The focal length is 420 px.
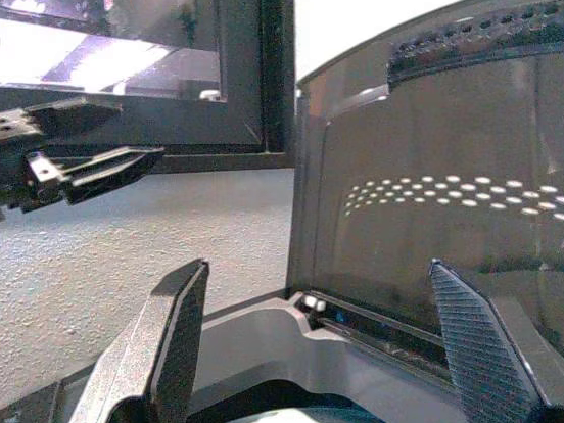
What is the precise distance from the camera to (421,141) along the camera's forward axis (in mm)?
343

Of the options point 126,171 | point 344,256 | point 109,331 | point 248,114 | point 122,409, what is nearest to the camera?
point 122,409

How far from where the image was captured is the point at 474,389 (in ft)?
0.285

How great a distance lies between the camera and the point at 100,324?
1.604ft

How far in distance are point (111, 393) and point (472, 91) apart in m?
0.315

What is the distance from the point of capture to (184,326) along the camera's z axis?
86 millimetres

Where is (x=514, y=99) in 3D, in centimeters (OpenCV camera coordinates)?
(16.0, -7.7, 28.1)

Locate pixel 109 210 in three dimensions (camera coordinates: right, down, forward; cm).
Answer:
(-21.1, 0.0, 49.6)

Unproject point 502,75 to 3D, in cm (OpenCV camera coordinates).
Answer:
(15.3, -9.5, 28.5)

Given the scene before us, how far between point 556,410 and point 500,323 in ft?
0.061

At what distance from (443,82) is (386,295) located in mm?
194

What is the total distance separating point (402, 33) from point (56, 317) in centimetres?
46.7

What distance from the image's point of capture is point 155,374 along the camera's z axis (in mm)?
71

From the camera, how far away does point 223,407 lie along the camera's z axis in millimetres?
433

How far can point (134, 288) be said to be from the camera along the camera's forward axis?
0.512 m

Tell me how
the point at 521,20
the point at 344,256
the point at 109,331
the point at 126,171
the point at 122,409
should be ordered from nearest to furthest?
1. the point at 122,409
2. the point at 521,20
3. the point at 126,171
4. the point at 344,256
5. the point at 109,331

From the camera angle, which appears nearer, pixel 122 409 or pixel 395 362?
pixel 122 409

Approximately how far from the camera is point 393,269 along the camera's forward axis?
0.377 m

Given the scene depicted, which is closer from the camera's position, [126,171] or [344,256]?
[126,171]

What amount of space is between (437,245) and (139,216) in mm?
360

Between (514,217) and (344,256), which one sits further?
(344,256)

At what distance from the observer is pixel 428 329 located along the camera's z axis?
13.85 inches

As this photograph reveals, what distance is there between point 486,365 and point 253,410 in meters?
0.428
